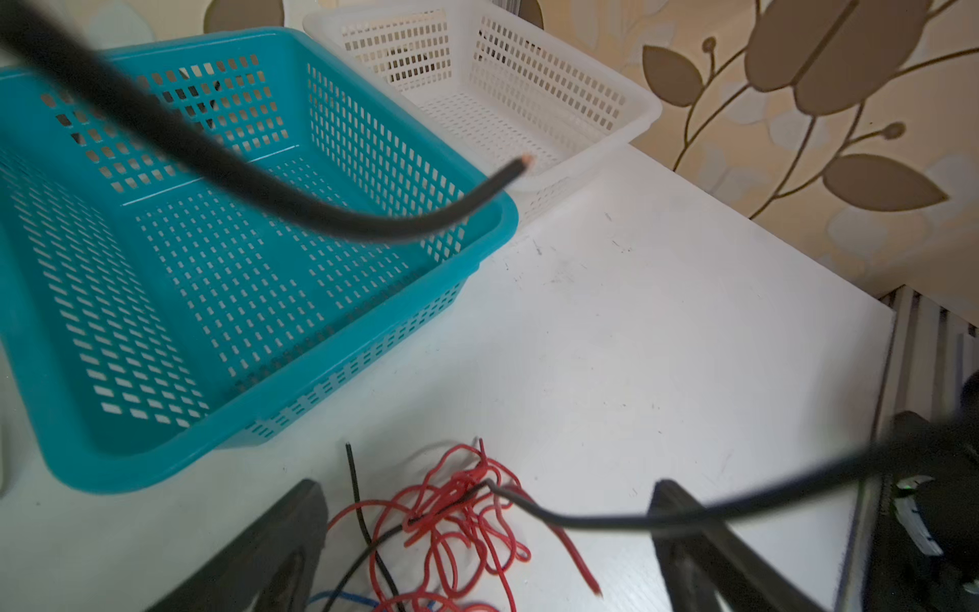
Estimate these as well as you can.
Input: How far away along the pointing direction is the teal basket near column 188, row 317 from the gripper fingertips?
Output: 18.2cm along the approach axis.
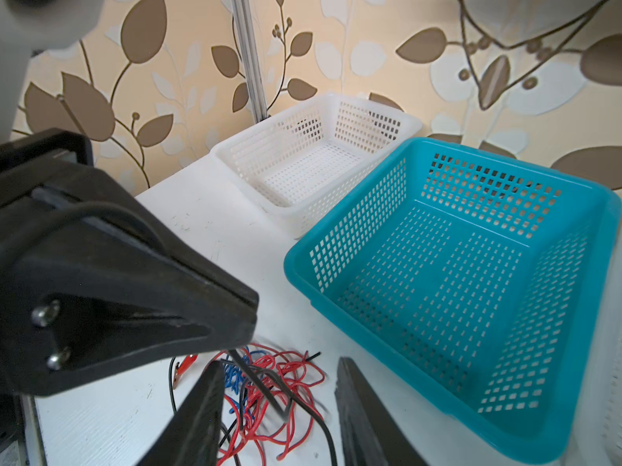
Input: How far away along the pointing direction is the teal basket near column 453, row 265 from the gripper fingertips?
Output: 27.4cm along the approach axis.
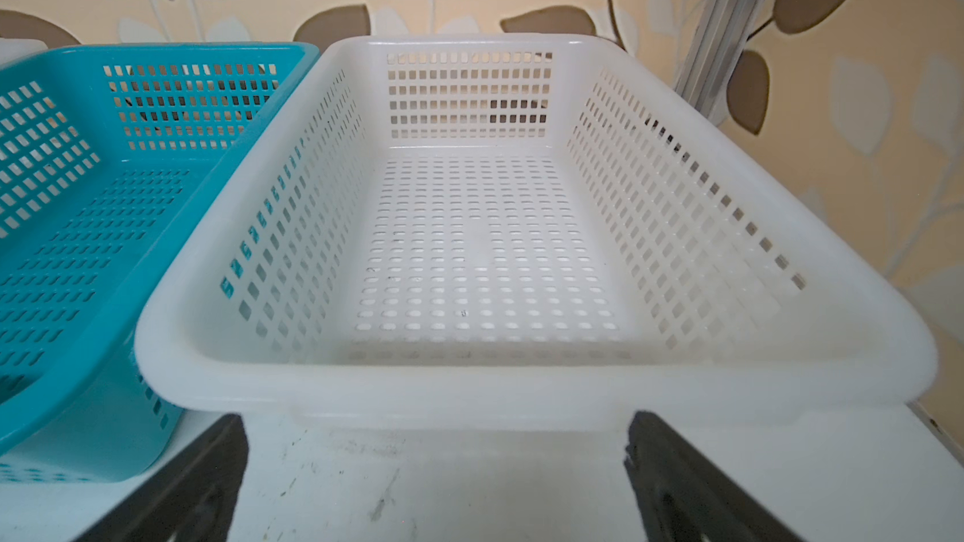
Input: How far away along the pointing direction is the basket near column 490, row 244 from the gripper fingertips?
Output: 20.7cm along the approach axis.
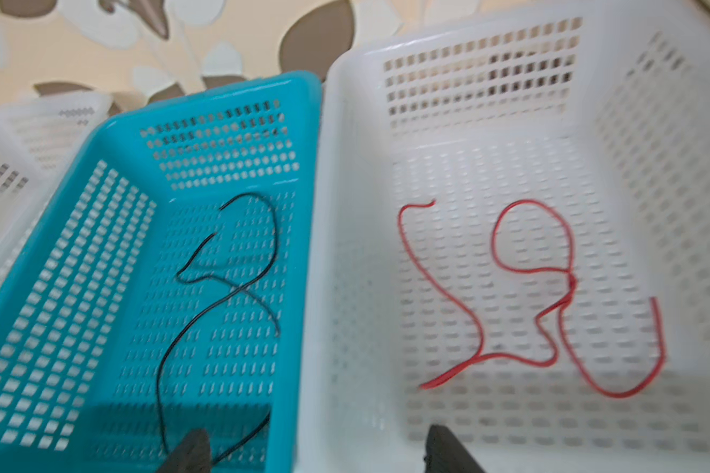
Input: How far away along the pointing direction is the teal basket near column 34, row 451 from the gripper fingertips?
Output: 12.7cm along the approach axis.
